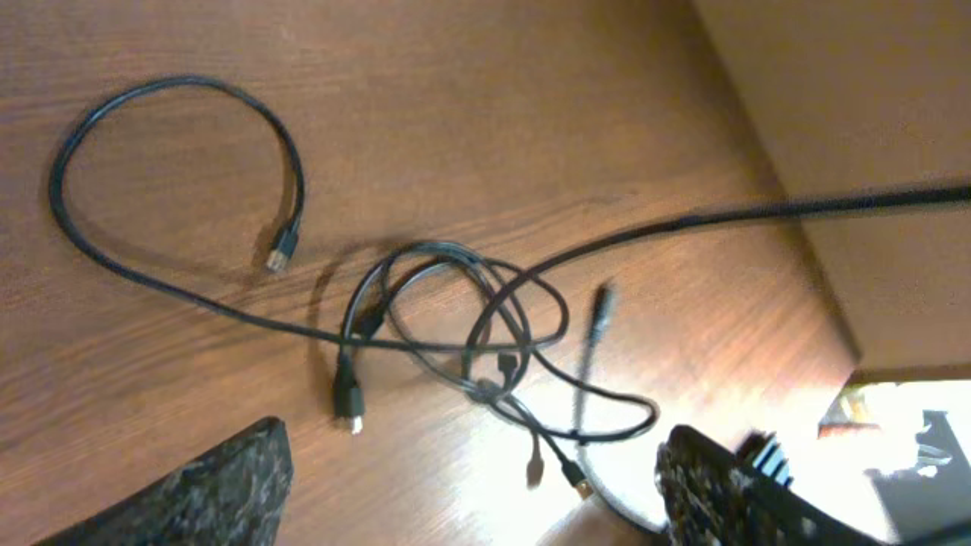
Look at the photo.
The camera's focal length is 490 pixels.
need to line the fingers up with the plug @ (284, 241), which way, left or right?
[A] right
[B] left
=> B
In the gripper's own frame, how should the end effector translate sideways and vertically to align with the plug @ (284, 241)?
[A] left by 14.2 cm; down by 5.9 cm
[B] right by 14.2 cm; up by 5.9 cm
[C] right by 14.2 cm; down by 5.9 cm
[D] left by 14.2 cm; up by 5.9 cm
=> A
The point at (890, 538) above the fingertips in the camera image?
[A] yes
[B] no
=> B
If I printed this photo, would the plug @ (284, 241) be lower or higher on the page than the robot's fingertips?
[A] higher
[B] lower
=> A
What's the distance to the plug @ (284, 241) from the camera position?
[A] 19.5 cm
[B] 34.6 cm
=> B
